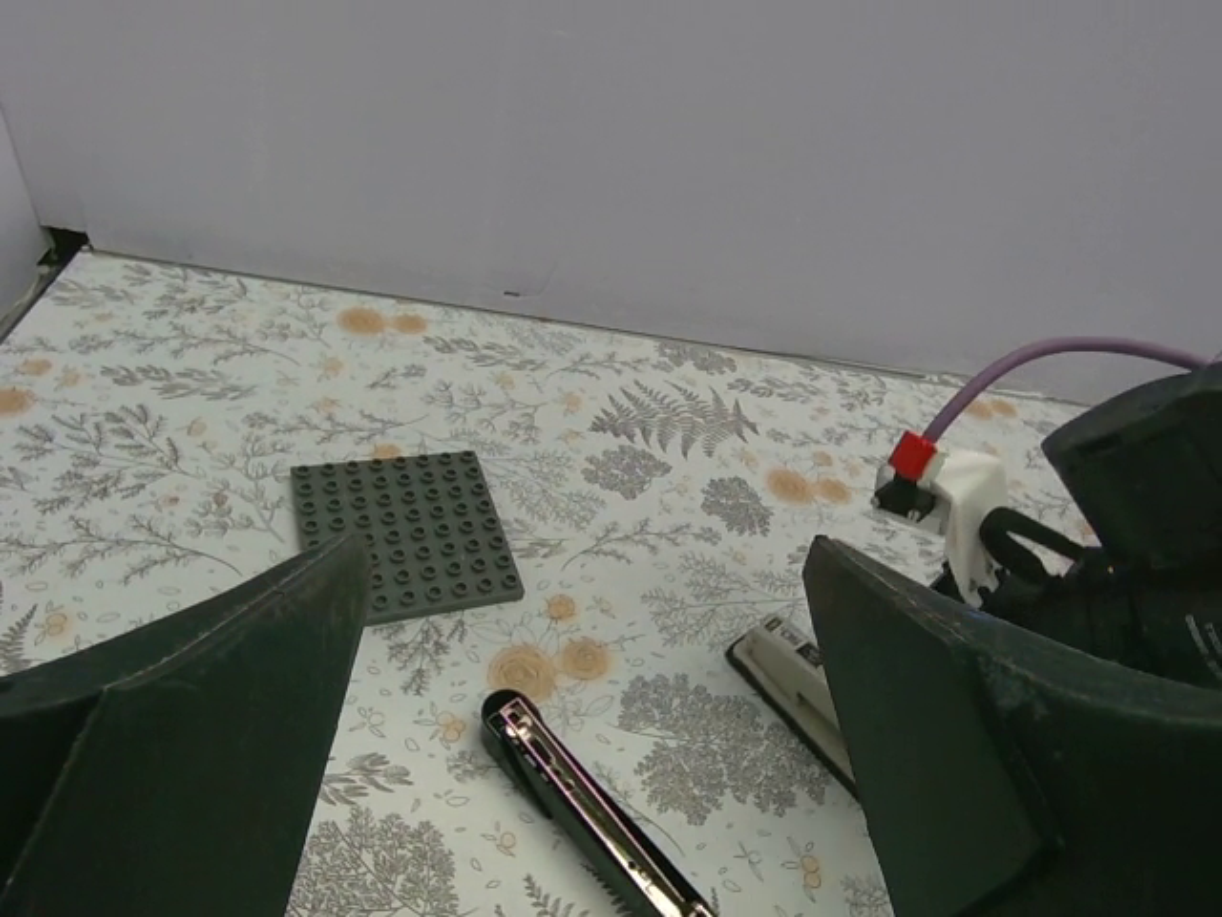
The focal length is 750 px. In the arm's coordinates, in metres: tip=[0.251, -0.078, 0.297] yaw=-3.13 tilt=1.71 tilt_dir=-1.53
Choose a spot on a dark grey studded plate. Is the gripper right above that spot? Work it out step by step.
Dark grey studded plate: pixel (422, 511)
Going straight down, the gripper lands: below the picture
Error right in the picture: about -0.049 m
Error up in the picture: about 0.249 m
Picture right, in the arm's axes = (cos(yaw), sin(yaw)) = (cos(-3.13), sin(-3.13)) = (-1.000, -0.012)
Picture up, in the arm's axes = (-sin(yaw), cos(yaw)) = (0.012, -1.000)
Move = error right * picture right + error up * picture up = -0.049 * (-1.000, -0.012) + 0.249 * (0.012, -1.000) = (0.052, -0.248) m
Goal = tip + move = (0.251, -0.078) + (0.052, -0.248) = (0.303, -0.326) m
Distance to move = sqrt(0.052^2 + (-0.248)^2) = 0.253 m
Lined up (within 0.02 m)? 0.253 >= 0.02, so no
